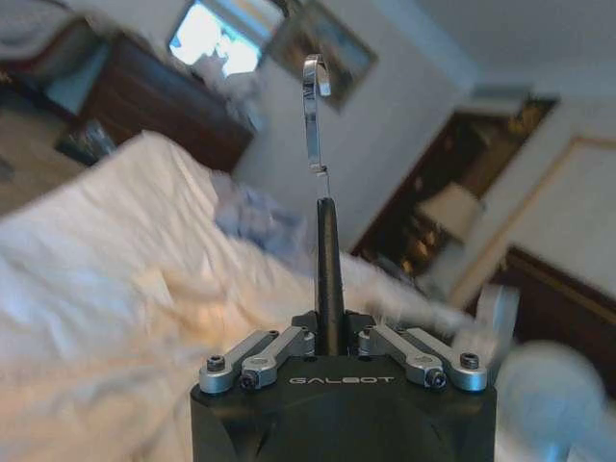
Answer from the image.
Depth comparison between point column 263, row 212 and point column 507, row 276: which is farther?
point column 507, row 276
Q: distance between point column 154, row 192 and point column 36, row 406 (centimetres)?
72 centimetres
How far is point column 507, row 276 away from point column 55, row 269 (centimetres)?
236 centimetres
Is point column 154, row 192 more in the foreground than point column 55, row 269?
no
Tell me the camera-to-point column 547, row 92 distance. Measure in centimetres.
284 centimetres
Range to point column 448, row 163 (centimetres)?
381 centimetres
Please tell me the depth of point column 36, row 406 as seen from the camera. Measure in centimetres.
33 centimetres
